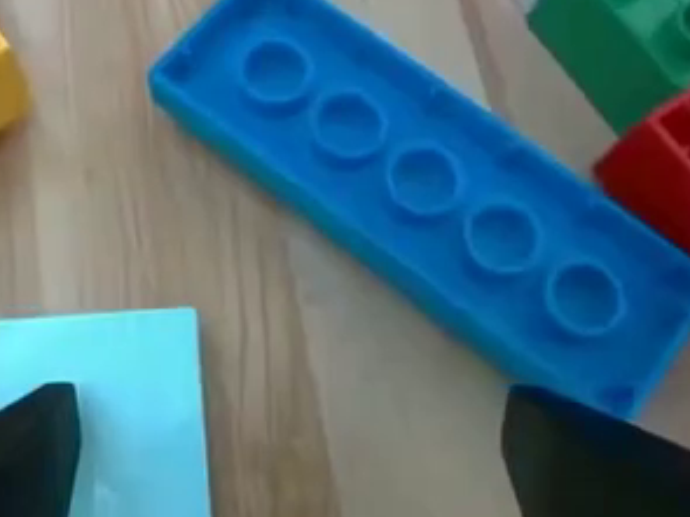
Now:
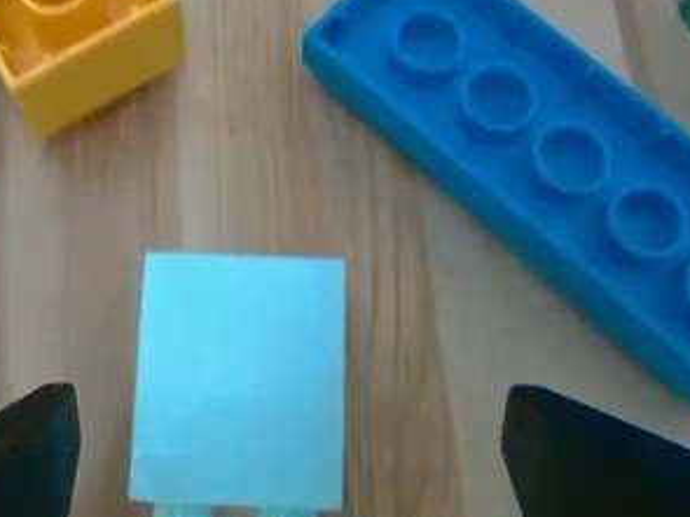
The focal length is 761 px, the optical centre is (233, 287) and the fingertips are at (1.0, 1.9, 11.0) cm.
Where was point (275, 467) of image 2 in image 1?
out of view
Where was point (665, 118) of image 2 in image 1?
[512, 131]
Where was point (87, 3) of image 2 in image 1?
out of view
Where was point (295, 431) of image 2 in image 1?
[160, 493]
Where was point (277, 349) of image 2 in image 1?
[137, 405]
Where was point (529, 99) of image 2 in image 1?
[379, 122]
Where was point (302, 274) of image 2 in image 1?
[159, 325]
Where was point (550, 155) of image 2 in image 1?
[403, 177]
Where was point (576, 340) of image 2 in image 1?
[445, 361]
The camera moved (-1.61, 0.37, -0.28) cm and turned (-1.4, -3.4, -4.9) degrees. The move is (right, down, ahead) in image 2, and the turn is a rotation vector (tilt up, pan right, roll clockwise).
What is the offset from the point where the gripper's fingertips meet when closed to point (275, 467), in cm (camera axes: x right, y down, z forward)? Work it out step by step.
Same point in image 1: out of view, so can't triangulate
Depth by eye: about 11.3 cm
Right of the camera = (x - centre x) * depth / focal length = (275 - 233) * 11.3 / 761 = 0.6 cm
Down from the camera = (y - centre y) * depth / focal length = (467 - 287) * 11.3 / 761 = 2.7 cm
From the fingertips = (right, down, depth) - fingertips = (0.6, 2.7, 11.3) - (1.0, 1.9, 11.0) = (-0.4, 0.8, 0.3) cm
Would the fingertips close on that exact spot? yes
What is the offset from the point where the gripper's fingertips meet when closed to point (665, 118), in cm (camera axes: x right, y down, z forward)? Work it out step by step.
Same point in image 1: (512, 131)
Lens distortion: small
Without the rotation = (512, 131) rotated by (1.4, 3.4, 4.9) degrees = (580, 135)
Disparity in x = 580 - 665 = -85 px
Pixels from centre = 580 - 233 = 347 px
Depth = (focal length * move right - pixels from centre * move ahead) / disparity = (761 * (-1.61) - 347 * (-0.28)) / (-85) = (-1225.21 - (-97.16)) / (-85) = -1128.05 / (-85) = 13.3 cm
Right of the camera = (x - centre x) * depth / focal length = (665 - 233) * 13.3 / 761 = 7.6 cm
Down from the camera = (y - centre y) * depth / focal length = (118 - 287) * 13.3 / 761 = -3.0 cm
From the fingertips = (right, down, depth) - fingertips = (7.6, -3.0, 13.3) - (1.0, 1.9, 11.0) = (6.6, -4.9, 2.3) cm
Would the fingertips close on that exact spot? no
